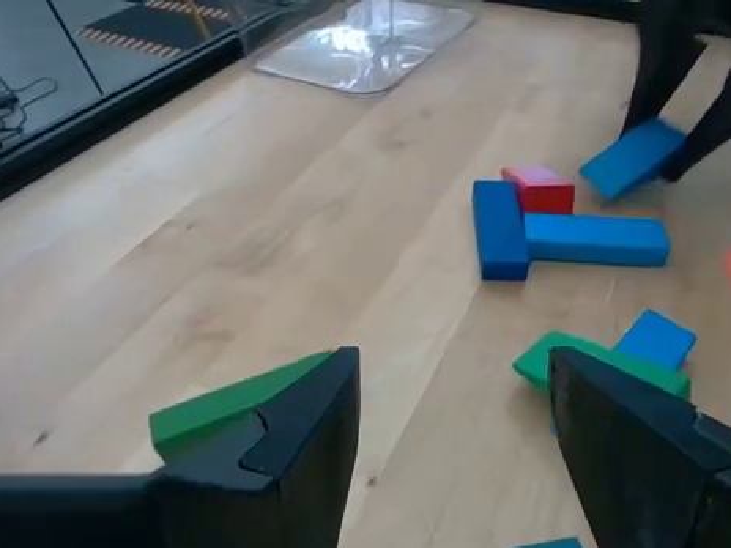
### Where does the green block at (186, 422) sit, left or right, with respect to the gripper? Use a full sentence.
To reach the green block at (186, 422), the hand has to go left.

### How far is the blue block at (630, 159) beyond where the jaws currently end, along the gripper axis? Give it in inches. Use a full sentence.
Along the gripper's pointing direction, the blue block at (630, 159) lies ahead of the fingertips by 8.3 inches.

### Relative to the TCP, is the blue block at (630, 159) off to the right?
yes

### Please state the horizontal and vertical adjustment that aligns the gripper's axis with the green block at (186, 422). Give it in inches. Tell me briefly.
Move the gripper 3.5 inches left and 2.2 inches down.

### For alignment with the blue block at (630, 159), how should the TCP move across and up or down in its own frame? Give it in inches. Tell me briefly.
Move the gripper 4.9 inches right and 1.0 inches up.

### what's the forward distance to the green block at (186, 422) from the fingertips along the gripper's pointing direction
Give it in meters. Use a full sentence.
To be level with the green block at (186, 422), the gripper must still advance 0.063 meters.

